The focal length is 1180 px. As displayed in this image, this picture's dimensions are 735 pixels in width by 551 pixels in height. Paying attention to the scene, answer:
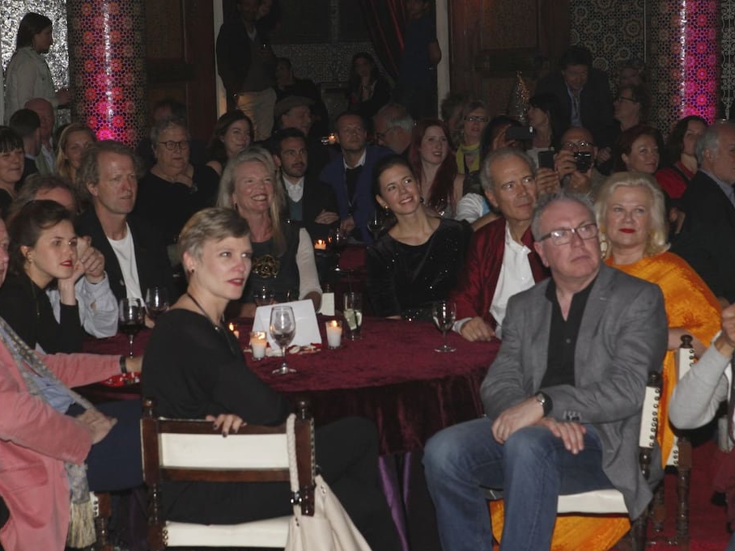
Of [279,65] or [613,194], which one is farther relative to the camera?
[279,65]

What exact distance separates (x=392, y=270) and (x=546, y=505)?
1716 millimetres

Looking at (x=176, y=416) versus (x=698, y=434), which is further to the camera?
(x=698, y=434)

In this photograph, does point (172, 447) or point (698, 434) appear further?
point (698, 434)

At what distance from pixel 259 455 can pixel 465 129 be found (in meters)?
5.51

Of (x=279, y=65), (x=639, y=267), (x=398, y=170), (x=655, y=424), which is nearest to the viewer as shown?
(x=655, y=424)

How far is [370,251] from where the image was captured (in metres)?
5.00

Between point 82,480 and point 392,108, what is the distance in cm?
557

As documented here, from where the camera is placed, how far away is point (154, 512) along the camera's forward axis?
3.07 m

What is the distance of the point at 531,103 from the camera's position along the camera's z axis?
325 inches

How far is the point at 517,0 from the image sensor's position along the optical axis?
429 inches

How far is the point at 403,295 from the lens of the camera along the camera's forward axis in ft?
16.3

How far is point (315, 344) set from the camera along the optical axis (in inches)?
162

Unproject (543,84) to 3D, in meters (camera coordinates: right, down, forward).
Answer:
(1.49, -1.62, 10.04)

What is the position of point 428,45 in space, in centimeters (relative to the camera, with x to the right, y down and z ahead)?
(55, -208, 1070)

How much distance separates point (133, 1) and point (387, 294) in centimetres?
445

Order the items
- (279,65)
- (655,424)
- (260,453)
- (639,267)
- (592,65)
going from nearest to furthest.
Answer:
1. (260,453)
2. (655,424)
3. (639,267)
4. (592,65)
5. (279,65)

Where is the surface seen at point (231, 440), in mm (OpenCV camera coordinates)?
(-335, 409, 2917)

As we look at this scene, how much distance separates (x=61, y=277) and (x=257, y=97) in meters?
6.78

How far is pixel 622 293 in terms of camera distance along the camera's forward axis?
3.61 m

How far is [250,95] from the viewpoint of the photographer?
10628 millimetres

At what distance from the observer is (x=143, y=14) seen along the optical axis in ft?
28.4

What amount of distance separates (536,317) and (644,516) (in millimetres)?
688
